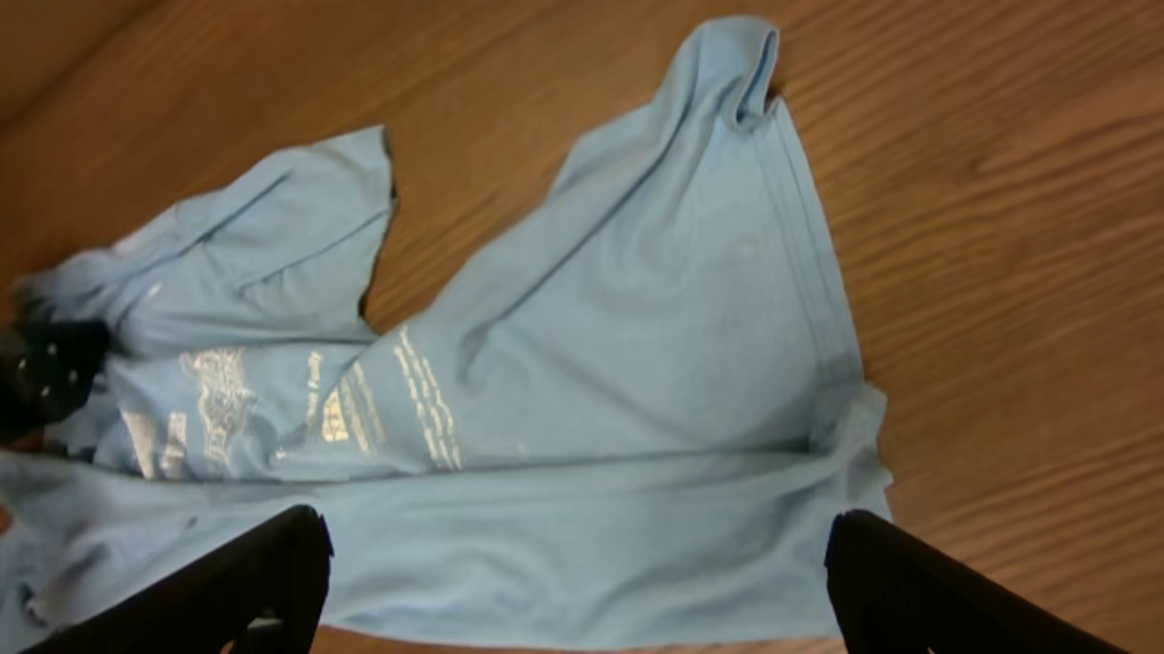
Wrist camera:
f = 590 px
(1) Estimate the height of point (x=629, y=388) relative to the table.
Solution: About 0.0 cm.
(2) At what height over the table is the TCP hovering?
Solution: About 26.7 cm.
